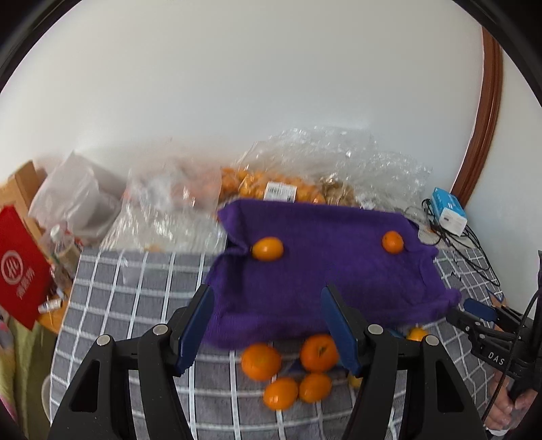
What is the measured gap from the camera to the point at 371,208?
0.371 meters

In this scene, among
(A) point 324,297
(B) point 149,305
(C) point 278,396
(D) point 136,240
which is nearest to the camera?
(A) point 324,297

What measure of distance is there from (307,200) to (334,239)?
9.4cm

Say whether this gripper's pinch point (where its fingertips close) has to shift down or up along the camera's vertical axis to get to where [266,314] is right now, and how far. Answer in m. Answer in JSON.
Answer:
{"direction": "down", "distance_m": 0.056}

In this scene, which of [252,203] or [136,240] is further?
[252,203]

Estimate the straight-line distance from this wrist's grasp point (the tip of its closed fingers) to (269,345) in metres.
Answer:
0.095

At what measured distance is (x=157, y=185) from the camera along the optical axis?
301 millimetres

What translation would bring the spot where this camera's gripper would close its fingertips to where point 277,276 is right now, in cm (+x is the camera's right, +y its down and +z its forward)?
(1.4, 2.0, 14.0)

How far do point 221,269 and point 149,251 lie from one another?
0.125 metres

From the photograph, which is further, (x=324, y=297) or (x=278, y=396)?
(x=278, y=396)

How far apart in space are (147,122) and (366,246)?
1.698 feet

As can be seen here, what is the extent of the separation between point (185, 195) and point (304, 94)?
1.013 feet

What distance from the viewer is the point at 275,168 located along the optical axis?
39.5 centimetres

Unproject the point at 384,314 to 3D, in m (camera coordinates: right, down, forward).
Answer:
(0.134, 0.091, 0.200)

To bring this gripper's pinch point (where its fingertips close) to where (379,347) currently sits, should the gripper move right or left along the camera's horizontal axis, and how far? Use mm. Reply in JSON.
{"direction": "right", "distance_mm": 41}

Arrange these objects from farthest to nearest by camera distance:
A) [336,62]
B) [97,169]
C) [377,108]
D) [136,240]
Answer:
[97,169], [377,108], [336,62], [136,240]

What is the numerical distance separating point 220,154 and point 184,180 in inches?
5.82

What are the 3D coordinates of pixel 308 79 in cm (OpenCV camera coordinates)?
(8.2, -31.7, 33.0)

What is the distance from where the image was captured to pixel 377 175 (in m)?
0.396

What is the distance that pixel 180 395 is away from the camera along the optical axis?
15.2cm

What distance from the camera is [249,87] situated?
340mm

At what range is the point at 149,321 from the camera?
207mm

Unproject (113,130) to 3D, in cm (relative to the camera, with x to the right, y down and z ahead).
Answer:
(-37.3, -25.5, 35.6)

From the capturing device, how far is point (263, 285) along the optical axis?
259 mm

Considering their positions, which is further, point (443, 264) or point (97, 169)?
point (97, 169)

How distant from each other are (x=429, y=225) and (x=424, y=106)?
12.24 inches

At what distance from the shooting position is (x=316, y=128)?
0.354m
